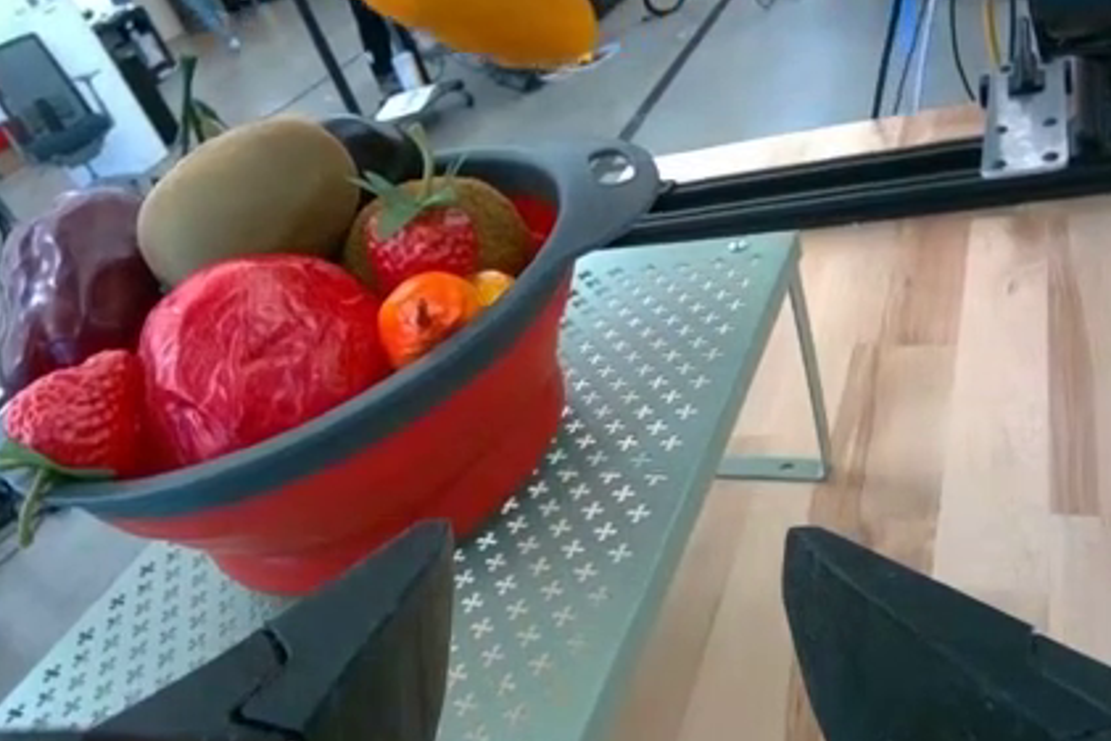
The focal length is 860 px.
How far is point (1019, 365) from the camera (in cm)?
44.1
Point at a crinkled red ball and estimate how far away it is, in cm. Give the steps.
Location: (262, 352)
Edges: (148, 382), (377, 310)
Apparent size = sqrt((377 - 148)**2 + (382 - 310)**2) = 240 px
Physical size ~ 6.1 cm
Depth = focal length * physical size / apparent size = 860 * 6.1 / 240 = 21.9 cm
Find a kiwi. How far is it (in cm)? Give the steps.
Location: (257, 199)
Edges: (141, 216), (349, 180)
Apparent size = sqrt((349 - 141)**2 + (216 - 180)**2) = 211 px
Physical size ~ 6.2 cm
Depth = focal length * physical size / apparent size = 860 * 6.2 / 211 = 25.3 cm
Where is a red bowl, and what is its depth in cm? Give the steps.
Location: (426, 449)
Edges: (212, 552), (658, 189)
Apparent size = sqrt((658 - 212)**2 + (552 - 189)**2) = 575 px
Physical size ~ 16.2 cm
Depth = focal length * physical size / apparent size = 860 * 16.2 / 575 = 24.2 cm
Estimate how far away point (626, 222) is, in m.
0.233
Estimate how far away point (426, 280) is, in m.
0.223
